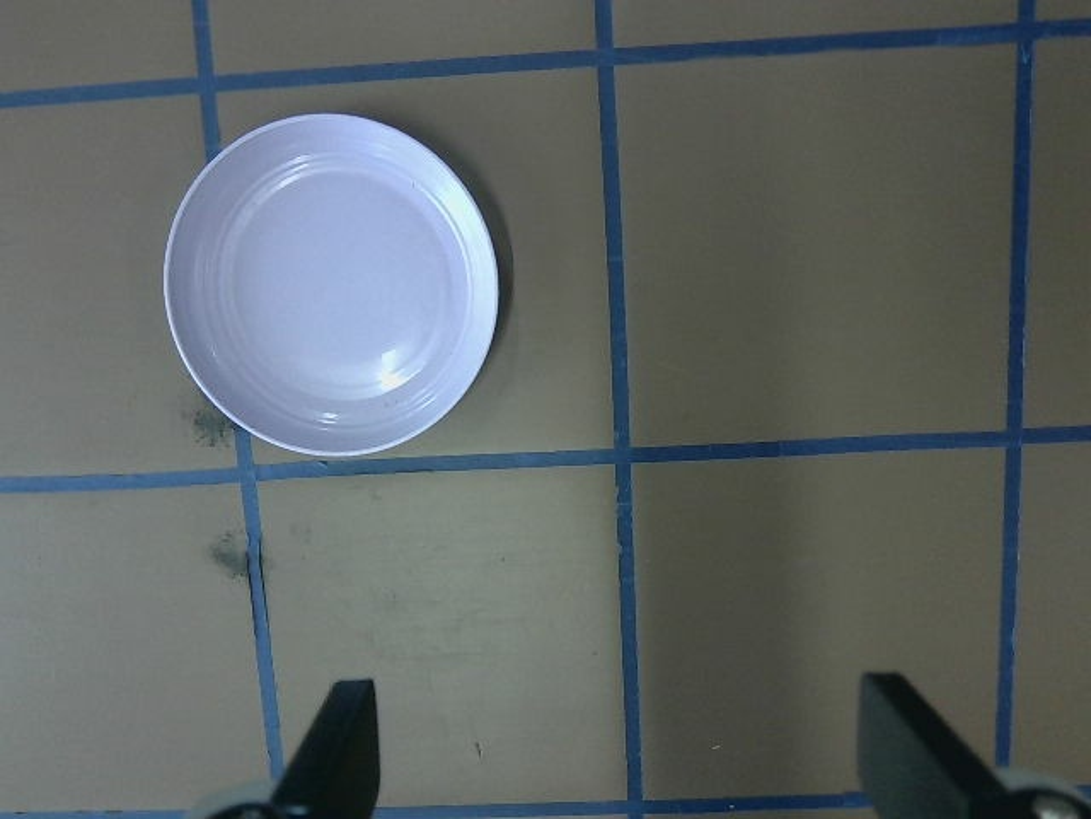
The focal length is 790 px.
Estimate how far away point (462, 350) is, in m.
0.477
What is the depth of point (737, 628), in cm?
50.8
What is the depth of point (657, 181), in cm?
47.4
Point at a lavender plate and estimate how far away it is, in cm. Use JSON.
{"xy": [333, 282], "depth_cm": 48.5}
